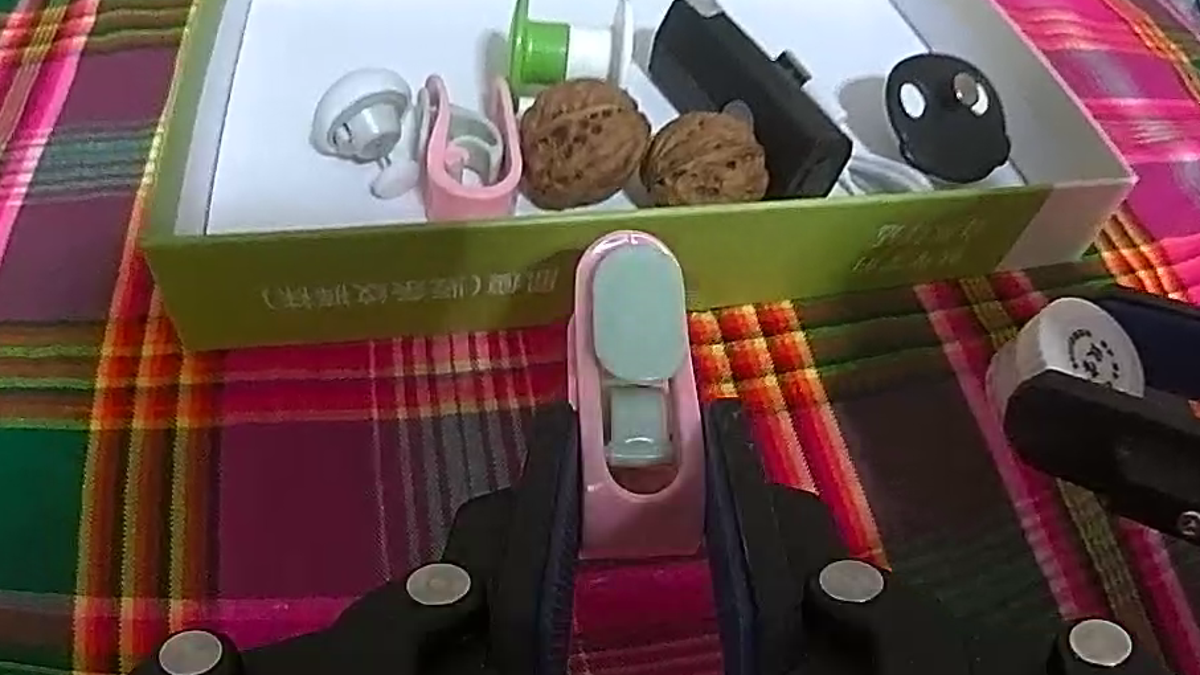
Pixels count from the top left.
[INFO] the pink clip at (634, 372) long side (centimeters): 5
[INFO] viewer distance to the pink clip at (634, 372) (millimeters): 119
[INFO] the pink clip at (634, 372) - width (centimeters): 2
